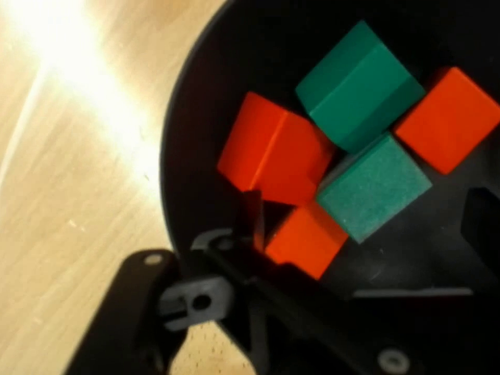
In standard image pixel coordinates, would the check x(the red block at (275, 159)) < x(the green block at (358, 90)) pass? yes
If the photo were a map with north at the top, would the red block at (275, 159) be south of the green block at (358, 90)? yes
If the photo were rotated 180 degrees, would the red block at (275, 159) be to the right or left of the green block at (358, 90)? right
